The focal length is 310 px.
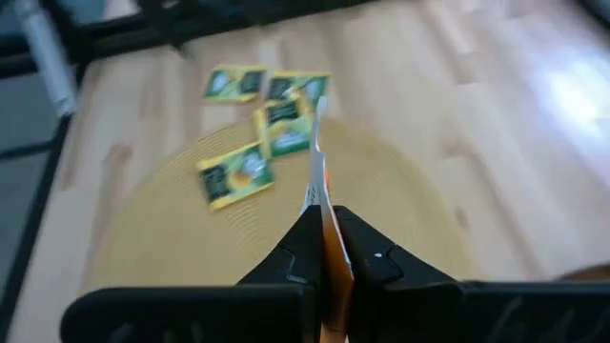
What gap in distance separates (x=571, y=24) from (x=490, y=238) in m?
0.346

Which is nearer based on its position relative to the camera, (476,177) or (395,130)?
(476,177)

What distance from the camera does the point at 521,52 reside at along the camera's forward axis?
399mm

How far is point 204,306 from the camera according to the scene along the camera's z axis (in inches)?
1.34

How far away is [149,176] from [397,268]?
14.27 inches

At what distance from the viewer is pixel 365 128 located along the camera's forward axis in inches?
14.45

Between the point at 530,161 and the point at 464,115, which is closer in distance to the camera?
the point at 530,161

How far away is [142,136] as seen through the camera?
40.0 centimetres

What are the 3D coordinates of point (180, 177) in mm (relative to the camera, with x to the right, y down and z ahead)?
(-141, 8, 360)

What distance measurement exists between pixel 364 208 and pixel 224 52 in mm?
318

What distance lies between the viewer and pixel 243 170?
13.94 inches

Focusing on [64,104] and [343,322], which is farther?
[64,104]

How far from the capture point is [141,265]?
0.312 metres

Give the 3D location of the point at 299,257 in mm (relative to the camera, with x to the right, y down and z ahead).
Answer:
(-1, 19, 69)

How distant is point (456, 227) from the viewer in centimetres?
29.5

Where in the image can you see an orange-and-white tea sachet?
(317, 194)

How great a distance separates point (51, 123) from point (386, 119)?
0.456 metres

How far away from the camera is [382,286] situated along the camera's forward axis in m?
0.061
